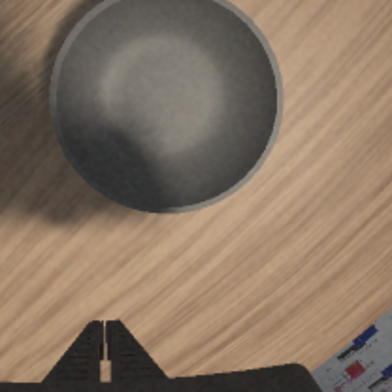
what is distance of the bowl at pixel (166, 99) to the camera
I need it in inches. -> 7.3 in
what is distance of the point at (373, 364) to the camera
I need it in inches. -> 51.4 in
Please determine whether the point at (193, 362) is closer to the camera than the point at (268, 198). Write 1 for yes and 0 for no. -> 0
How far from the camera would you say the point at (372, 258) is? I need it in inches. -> 9.6 in
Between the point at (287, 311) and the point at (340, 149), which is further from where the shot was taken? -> the point at (287, 311)
